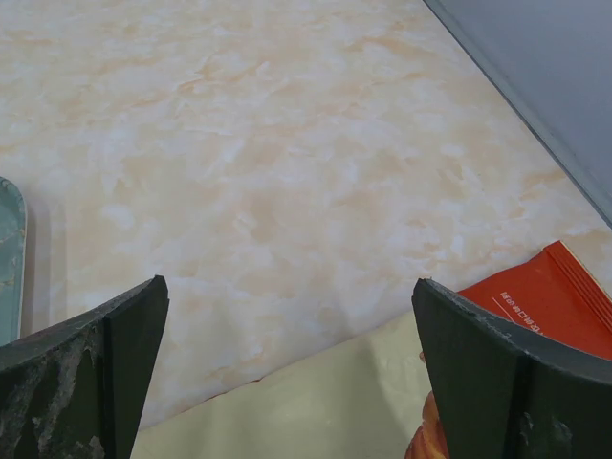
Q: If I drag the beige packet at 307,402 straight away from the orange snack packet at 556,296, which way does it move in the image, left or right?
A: Left
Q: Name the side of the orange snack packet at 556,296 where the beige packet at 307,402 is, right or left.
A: Left
